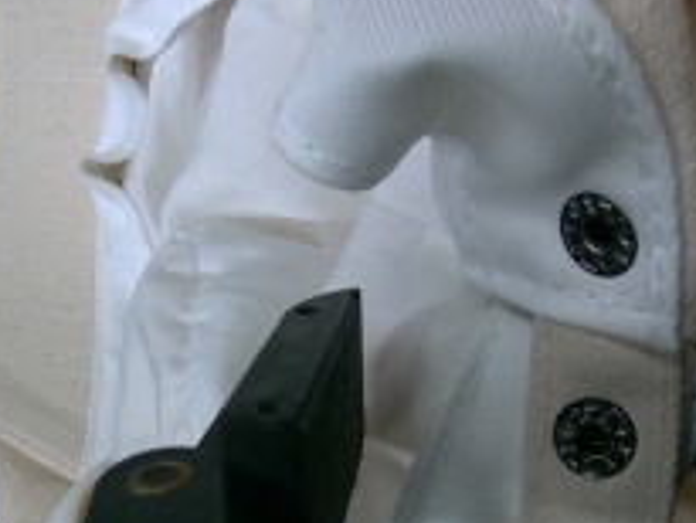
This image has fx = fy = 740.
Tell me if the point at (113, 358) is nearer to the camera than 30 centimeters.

yes

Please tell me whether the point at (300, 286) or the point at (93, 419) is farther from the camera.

the point at (93, 419)

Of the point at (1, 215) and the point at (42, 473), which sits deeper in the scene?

the point at (1, 215)

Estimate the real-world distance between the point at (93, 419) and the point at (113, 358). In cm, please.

about 1.6 centimeters

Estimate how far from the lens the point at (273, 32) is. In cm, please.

about 15.9 centimeters

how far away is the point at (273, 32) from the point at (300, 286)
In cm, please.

about 6.1 centimeters

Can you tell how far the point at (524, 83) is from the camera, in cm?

about 6.6 centimeters

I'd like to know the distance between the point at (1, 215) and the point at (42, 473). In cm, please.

about 9.0 centimeters

